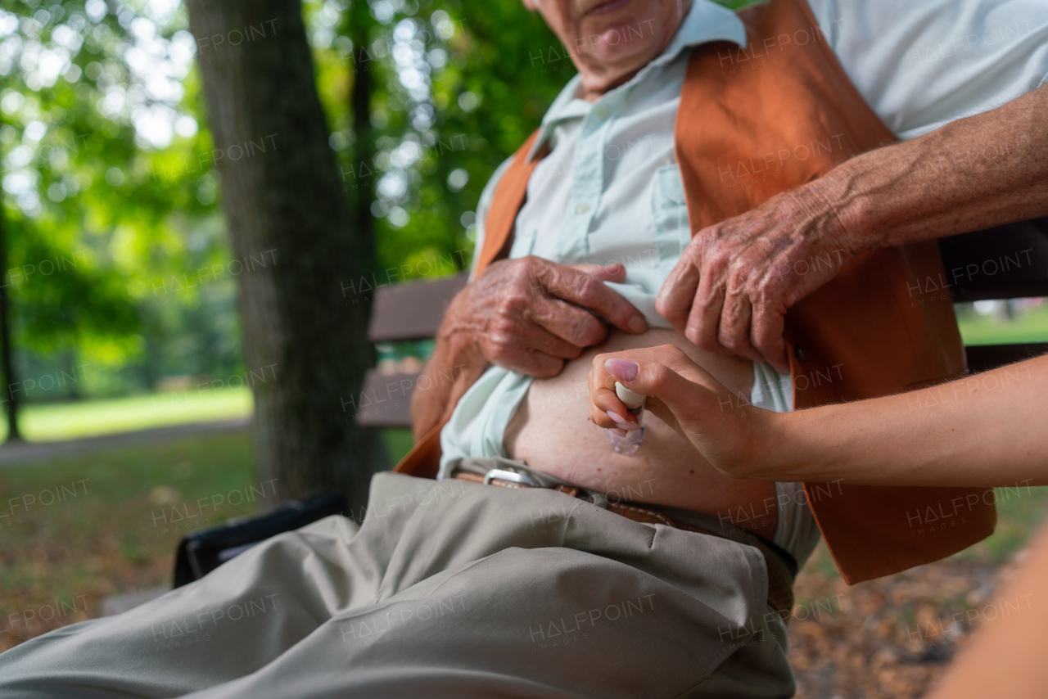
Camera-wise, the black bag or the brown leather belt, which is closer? The brown leather belt
